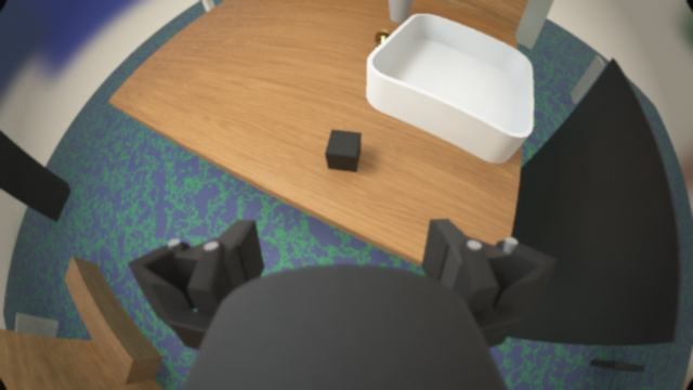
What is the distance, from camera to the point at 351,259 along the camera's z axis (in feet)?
3.298

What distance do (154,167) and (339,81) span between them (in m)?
1.544

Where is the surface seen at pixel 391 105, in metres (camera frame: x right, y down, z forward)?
(0.068, -0.136, 0.349)

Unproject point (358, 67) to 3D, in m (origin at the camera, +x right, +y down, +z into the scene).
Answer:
(0.024, -0.246, 0.426)

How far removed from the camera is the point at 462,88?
39.4cm

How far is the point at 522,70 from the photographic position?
372mm

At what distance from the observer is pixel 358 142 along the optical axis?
0.301 m

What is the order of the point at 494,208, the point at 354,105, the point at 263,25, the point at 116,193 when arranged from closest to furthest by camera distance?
the point at 494,208 → the point at 354,105 → the point at 263,25 → the point at 116,193

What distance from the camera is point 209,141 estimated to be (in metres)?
0.368

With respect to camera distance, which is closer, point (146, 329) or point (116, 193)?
point (146, 329)

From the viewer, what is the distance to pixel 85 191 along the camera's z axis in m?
1.250

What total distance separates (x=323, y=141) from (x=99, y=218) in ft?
6.520

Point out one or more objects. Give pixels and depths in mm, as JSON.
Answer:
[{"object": "bin", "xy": [458, 79], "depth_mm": 404}, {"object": "cup", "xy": [400, 10], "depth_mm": 474}, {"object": "cube", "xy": [343, 151], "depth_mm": 296}, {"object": "bolt", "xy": [381, 37], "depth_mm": 431}]

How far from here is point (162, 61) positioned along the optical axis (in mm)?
535

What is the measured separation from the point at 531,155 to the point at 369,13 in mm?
1284

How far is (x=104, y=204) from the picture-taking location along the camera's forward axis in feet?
3.875

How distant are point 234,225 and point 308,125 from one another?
310 millimetres

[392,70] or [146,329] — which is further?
[146,329]
